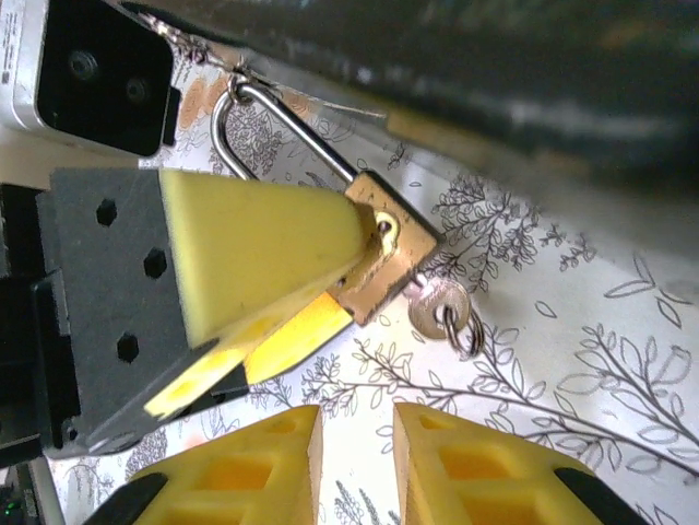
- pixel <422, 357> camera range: 12.3 cm
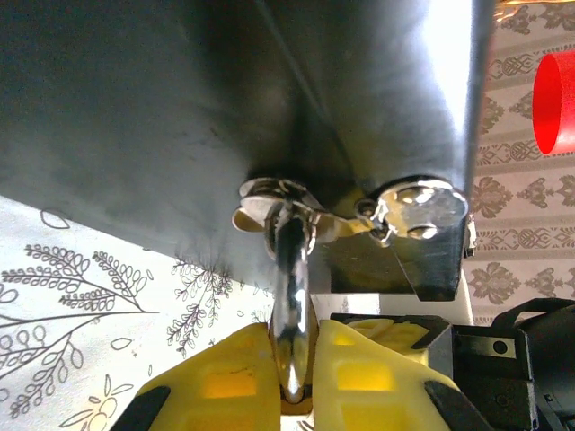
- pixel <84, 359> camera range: 8.4 cm
